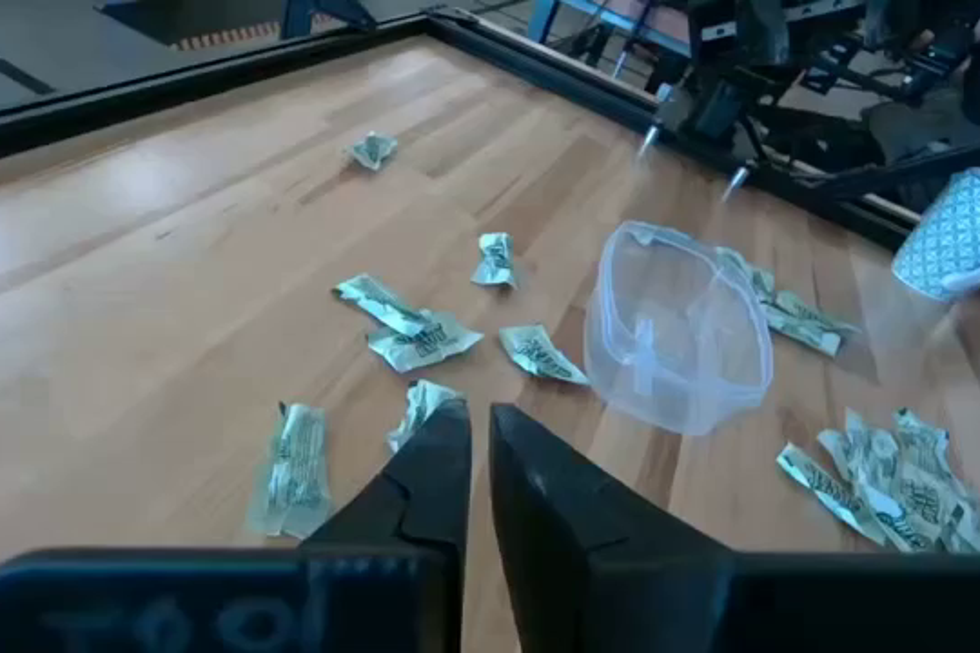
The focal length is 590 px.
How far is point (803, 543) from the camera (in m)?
0.287
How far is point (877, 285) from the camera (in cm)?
54.4
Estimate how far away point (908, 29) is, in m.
0.425
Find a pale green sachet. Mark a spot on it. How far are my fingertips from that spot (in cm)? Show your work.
Where the fingertips would meet: at (485, 434), depth ≈ 11.0 cm
Pale green sachet: at (291, 506), depth ≈ 22.6 cm
Ahead = object depth - fingertip depth = 22.6 - 11.0 = 11.6 cm
Right of the fingertips ≈ -6.4 cm
Down from the fingertips ≈ 4.8 cm
Straight-line distance = √(ahead² + right² + down²) = √(11.6² + (-6.4)² + 4.8²) = 14.1 cm
